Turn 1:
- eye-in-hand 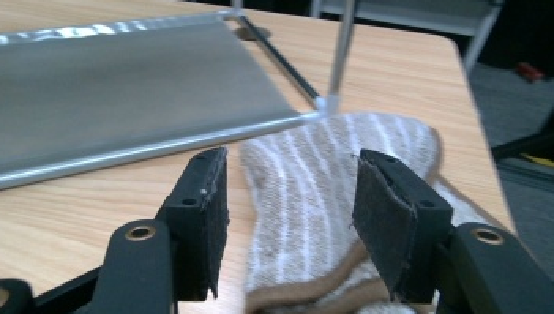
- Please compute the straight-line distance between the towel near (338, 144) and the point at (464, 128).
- 16.8 cm.
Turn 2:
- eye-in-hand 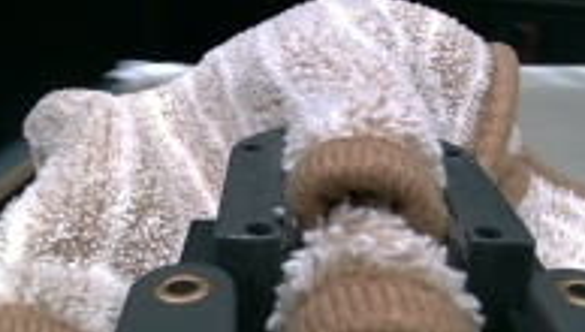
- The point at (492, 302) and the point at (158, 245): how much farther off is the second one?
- 4.8 cm.
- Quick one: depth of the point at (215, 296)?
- 7.3 cm.
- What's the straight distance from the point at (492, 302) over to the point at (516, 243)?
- 0.8 cm.
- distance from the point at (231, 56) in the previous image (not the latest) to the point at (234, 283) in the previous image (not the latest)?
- 27.7 cm.
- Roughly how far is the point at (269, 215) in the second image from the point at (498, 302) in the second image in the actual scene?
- 3.1 cm.
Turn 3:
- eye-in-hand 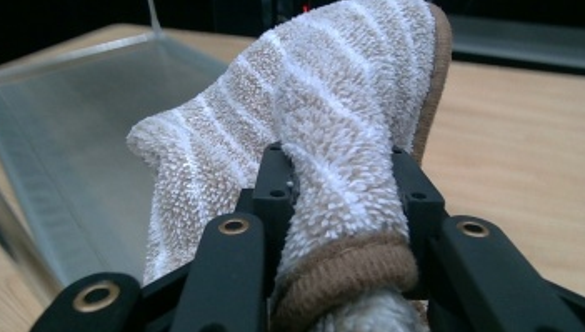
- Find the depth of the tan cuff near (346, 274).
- 6.5 cm.
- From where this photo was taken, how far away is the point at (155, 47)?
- 57.4 cm.
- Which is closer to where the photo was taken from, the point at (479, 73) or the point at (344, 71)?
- The point at (344, 71).
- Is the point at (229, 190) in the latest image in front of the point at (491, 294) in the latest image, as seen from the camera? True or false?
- False.
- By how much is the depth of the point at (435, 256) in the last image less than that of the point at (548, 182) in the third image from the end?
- 114.7 cm.
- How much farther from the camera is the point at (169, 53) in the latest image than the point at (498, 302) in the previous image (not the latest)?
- 46.7 cm.
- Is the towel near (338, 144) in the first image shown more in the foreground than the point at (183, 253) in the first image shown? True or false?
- False.
